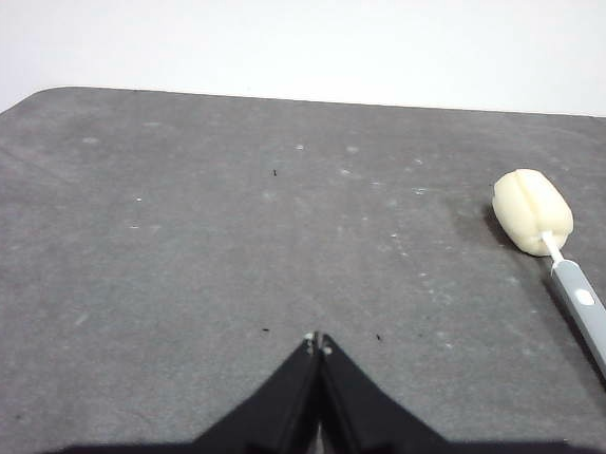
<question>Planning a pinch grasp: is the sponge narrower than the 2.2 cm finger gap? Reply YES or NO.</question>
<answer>NO</answer>
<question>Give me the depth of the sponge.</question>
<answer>39.3 cm</answer>
